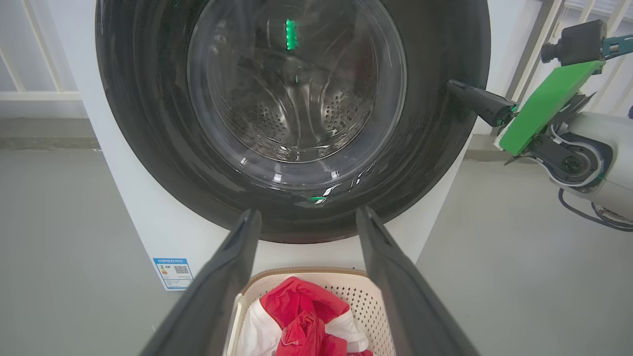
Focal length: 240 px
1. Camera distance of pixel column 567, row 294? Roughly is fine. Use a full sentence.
In camera coordinates, pixel column 567, row 294 has a depth of 59cm.
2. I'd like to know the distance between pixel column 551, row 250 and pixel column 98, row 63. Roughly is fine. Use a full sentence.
Measured point to point, pixel column 551, row 250 and pixel column 98, row 63 are 116cm apart.
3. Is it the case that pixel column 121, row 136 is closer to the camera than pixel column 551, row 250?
yes
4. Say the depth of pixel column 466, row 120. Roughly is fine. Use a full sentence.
The z-distance from the camera to pixel column 466, row 120 is 32cm.
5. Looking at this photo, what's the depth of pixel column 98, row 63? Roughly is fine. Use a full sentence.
Pixel column 98, row 63 has a depth from the camera of 27cm.
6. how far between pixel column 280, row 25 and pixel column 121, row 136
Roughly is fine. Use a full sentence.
Taking depth into account, pixel column 280, row 25 and pixel column 121, row 136 are 27cm apart.
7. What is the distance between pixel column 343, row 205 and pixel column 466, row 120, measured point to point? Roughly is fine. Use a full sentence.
Measured point to point, pixel column 343, row 205 and pixel column 466, row 120 are 22cm apart.
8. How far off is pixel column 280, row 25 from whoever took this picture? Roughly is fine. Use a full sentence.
Along the camera's viewing axis, pixel column 280, row 25 is 31cm out.
